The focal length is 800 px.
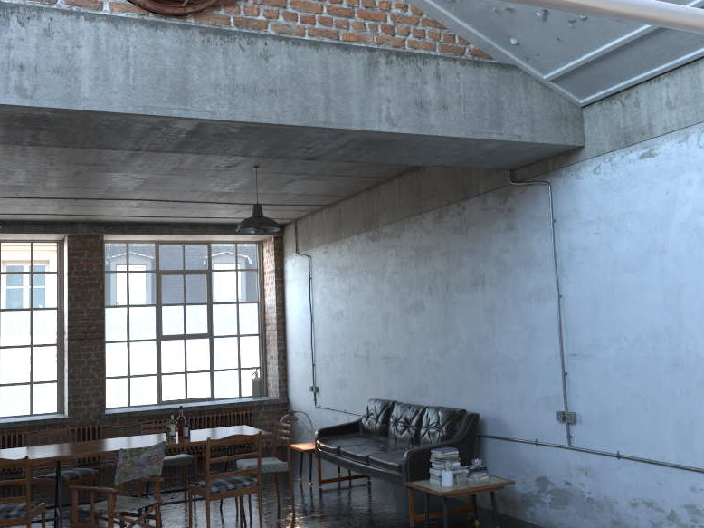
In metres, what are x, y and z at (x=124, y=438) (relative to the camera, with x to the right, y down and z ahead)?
(-2.44, 1.88, 8.86)

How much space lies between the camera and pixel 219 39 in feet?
18.7

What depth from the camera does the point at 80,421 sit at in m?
13.0

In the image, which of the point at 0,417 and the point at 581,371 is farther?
the point at 0,417

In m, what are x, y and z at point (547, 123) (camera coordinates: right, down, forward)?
(1.68, -1.21, 6.79)

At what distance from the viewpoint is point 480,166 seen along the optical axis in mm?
7618

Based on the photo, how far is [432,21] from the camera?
654 centimetres

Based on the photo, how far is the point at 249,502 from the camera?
8640 millimetres

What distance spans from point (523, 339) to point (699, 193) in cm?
255

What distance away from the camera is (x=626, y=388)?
6.50m

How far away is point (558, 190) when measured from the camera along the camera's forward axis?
23.9ft

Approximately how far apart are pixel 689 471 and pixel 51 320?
35.5 feet

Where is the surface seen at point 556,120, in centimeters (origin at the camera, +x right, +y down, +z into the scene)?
(176, -124, 682)

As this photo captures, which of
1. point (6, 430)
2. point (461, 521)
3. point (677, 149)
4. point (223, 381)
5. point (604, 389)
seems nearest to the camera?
point (677, 149)

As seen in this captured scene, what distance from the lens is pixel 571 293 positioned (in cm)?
713

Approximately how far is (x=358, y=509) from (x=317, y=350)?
4406mm

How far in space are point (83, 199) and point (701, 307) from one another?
8.25 metres

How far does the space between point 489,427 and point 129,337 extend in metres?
7.81

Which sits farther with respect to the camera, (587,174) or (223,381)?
(223,381)

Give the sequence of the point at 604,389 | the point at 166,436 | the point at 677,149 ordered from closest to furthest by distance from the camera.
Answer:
the point at 677,149 < the point at 604,389 < the point at 166,436

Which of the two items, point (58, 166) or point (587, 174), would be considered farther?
point (58, 166)

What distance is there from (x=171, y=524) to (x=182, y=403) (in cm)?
579

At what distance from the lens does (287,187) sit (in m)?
10.9
